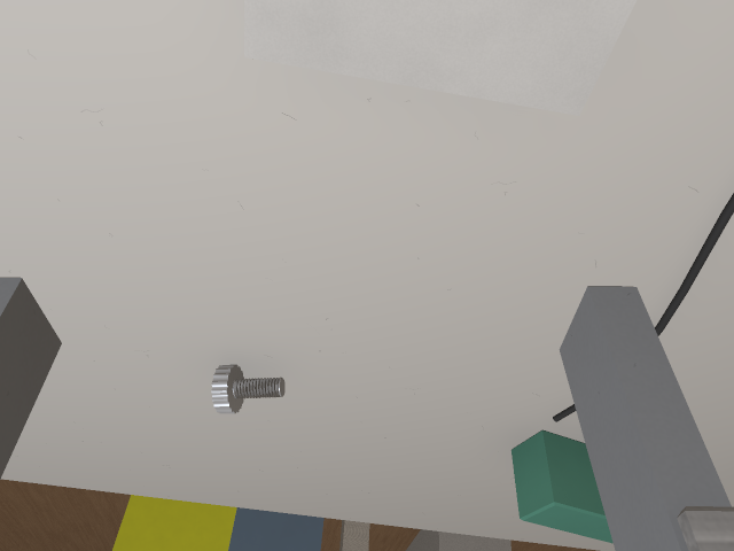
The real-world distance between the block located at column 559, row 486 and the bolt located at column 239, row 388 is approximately 209 mm.
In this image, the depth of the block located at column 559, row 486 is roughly 362 mm.
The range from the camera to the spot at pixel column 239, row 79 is 209 mm.
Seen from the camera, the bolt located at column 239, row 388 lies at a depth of 337 mm.
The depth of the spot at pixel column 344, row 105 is 214 mm.
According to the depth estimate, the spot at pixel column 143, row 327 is 326 mm from the camera.
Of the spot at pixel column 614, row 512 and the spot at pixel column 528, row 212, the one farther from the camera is the spot at pixel column 528, row 212.
